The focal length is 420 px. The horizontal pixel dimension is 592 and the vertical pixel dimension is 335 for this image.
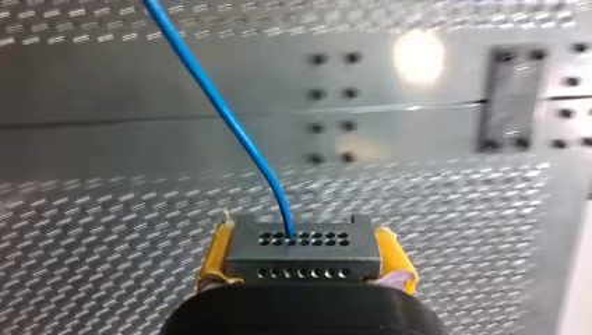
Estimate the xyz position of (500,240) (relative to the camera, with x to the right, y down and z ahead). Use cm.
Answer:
(21.4, 6.5, 44.5)

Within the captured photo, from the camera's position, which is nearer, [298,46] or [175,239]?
[298,46]

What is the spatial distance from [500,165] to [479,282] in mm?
133

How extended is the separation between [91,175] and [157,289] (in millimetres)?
132

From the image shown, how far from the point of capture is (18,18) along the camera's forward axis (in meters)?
0.342

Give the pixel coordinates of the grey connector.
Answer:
(303,242)

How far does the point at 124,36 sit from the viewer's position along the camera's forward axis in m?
0.353

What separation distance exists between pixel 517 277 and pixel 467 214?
0.102 meters

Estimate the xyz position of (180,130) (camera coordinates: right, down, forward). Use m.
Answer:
(-0.106, -0.044, 0.380)

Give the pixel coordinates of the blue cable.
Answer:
(217, 98)

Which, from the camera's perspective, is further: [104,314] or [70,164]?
[104,314]

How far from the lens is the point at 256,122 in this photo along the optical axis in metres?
0.384

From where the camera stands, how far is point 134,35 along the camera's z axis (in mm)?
353

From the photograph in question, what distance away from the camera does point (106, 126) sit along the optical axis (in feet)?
1.228

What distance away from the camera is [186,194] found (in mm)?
400

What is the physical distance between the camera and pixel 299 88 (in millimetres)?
378

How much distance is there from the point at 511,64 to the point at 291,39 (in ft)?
0.657

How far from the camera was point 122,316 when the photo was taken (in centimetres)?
43.4
